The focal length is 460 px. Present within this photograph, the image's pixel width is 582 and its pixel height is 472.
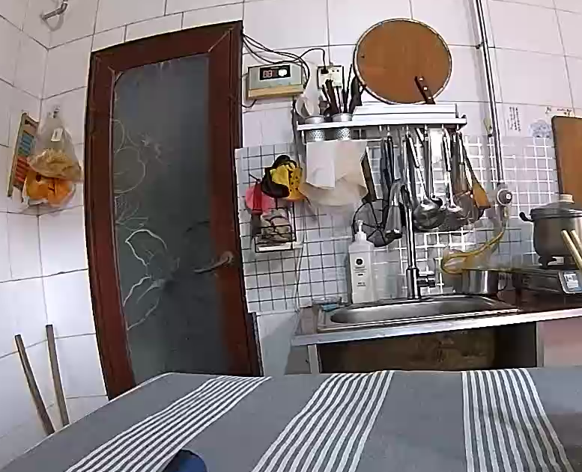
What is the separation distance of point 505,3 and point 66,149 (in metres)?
1.871

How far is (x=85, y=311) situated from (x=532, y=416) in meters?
1.730

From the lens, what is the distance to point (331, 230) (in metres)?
1.659

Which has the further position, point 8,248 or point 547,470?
point 8,248

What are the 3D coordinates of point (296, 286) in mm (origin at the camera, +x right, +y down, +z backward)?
(21, 181, -1656)

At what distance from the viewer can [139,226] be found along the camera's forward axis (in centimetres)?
174.4

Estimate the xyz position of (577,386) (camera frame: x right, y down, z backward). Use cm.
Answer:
(33.4, 17.0, -44.5)

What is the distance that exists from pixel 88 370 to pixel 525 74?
6.994ft

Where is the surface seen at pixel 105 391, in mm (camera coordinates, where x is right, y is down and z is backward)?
(-785, 584, -1710)

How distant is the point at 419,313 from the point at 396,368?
0.815 ft

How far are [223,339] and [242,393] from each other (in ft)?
3.710

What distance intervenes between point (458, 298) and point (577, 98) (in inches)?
41.55

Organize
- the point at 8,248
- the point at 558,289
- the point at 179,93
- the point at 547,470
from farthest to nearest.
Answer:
the point at 179,93, the point at 8,248, the point at 558,289, the point at 547,470

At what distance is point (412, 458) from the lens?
0.347 m

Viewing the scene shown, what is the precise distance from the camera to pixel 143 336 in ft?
5.656

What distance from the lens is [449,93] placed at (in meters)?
1.656

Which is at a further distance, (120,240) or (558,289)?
(120,240)

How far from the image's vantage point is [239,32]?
5.676 feet

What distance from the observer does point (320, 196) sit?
5.003 feet

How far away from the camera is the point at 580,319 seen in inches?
40.74

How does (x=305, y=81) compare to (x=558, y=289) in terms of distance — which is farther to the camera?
(x=305, y=81)

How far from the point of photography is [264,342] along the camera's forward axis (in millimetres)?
1659

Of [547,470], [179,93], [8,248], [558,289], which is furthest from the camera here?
[179,93]
